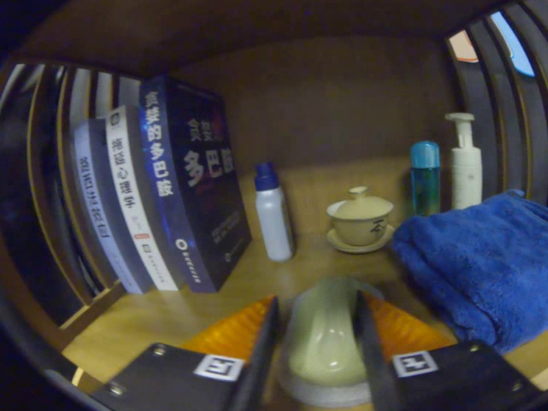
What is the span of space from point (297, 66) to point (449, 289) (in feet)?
1.255

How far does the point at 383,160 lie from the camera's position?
0.336m

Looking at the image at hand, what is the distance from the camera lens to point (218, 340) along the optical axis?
0.090 metres

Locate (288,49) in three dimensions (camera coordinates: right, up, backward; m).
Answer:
(0.009, 0.287, -0.310)

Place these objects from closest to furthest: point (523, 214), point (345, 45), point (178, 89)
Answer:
1. point (523, 214)
2. point (178, 89)
3. point (345, 45)

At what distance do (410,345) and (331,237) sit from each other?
0.232 m

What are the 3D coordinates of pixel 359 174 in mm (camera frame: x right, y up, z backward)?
(128, 55, -347)

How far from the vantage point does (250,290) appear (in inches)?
9.56

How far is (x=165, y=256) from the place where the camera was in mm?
250

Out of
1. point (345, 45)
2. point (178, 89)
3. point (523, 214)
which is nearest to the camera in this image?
point (523, 214)

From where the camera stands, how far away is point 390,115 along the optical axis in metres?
0.316

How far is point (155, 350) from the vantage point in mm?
66

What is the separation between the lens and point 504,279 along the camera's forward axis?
0.090 m

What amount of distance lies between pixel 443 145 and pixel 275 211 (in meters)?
0.299

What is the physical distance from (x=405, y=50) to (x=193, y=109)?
1.154 feet

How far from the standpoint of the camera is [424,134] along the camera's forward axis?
0.313 m

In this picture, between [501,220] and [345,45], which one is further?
[345,45]

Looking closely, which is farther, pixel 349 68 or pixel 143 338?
pixel 349 68

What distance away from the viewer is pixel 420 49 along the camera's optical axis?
27.0 cm

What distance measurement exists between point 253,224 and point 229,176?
9.9 cm

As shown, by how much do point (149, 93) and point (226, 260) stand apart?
234 mm

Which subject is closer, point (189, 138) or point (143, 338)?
point (143, 338)

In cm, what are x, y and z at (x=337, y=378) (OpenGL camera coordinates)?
(2.5, -9.8, -8.6)
